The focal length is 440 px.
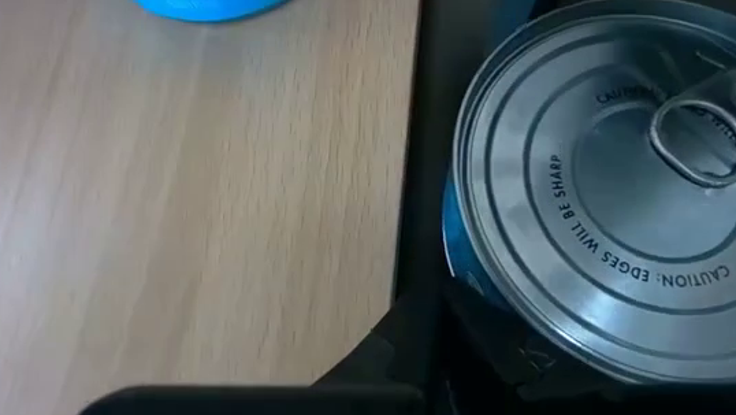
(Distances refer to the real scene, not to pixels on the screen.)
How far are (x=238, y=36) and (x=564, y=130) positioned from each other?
0.107 meters

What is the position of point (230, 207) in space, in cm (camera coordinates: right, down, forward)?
(-4.1, 0.0, 13.6)

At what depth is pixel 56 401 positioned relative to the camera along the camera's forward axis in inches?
5.06

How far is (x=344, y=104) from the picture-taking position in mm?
138

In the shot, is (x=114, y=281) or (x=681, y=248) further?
(x=114, y=281)

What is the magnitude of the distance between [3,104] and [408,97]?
131mm

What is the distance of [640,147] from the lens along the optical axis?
0.093 meters

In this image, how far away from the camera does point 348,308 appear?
0.126m

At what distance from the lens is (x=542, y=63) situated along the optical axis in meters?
0.099

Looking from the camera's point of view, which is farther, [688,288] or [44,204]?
[44,204]

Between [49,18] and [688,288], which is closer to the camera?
[688,288]

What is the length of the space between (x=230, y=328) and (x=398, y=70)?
0.092 metres

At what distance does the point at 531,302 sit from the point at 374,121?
2.91 inches

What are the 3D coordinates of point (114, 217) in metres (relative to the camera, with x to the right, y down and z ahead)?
(-0.077, 0.003, 0.139)

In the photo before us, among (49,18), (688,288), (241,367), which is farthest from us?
(49,18)

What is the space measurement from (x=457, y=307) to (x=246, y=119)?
0.091 meters

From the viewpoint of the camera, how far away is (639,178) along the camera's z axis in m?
0.092

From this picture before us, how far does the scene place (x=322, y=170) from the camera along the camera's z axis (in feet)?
0.441

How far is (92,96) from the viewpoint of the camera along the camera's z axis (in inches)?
5.85

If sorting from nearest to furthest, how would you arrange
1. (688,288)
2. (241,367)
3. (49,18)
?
(688,288) → (241,367) → (49,18)

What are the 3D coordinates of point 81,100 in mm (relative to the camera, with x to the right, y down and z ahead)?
(-92, -34, 149)

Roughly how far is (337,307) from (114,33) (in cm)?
11.7

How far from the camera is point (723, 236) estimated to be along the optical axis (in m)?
0.086
